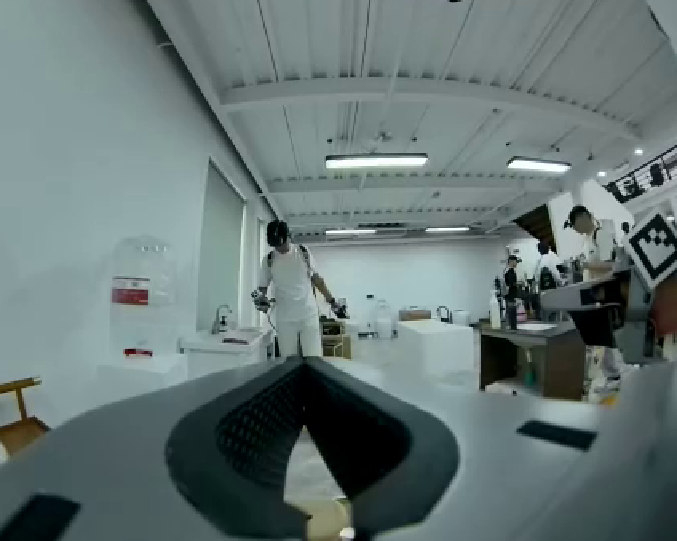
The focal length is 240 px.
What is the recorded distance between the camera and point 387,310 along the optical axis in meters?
4.94

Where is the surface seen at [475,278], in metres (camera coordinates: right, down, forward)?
(2.971, 0.229, 5.050)

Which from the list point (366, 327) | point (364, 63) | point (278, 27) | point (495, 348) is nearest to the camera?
point (278, 27)

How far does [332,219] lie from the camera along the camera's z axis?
476.1cm

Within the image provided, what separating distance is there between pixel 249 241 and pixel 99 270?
2.84 m

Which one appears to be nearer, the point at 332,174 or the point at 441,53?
the point at 441,53

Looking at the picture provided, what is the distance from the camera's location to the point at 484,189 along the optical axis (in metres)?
3.91

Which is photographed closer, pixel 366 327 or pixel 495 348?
pixel 495 348

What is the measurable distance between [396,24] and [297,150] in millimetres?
1954

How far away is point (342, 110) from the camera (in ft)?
7.28

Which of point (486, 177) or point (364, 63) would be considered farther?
point (486, 177)

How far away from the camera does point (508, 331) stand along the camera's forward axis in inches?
69.60

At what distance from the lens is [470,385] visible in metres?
2.72

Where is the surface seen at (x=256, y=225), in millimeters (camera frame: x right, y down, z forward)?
(-1333, -716, 3709)

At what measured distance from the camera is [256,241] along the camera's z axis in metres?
3.75

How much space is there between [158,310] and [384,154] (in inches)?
104.24

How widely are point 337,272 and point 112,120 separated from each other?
14.565 feet

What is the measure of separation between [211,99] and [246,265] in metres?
2.31

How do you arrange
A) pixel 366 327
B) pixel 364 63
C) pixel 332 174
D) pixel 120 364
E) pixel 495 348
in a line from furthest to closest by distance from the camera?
pixel 366 327 > pixel 332 174 > pixel 495 348 > pixel 364 63 > pixel 120 364

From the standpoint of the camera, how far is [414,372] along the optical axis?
3.46 metres

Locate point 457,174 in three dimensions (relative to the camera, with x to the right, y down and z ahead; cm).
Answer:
(211.0, -159.7, 384.0)

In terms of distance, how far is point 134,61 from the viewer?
2.578ft

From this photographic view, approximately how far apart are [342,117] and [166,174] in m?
1.92
